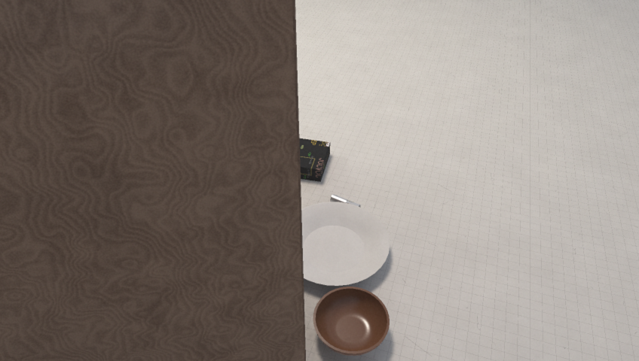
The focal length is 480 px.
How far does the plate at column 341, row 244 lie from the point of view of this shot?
Roughly 722 mm.
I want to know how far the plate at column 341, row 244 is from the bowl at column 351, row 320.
I'd say 132 mm.
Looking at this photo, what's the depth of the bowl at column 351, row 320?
Its depth is about 623 mm.
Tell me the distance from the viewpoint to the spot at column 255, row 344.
Depth: 379 mm.
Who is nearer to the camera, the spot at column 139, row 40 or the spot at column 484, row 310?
The spot at column 139, row 40 is in front.
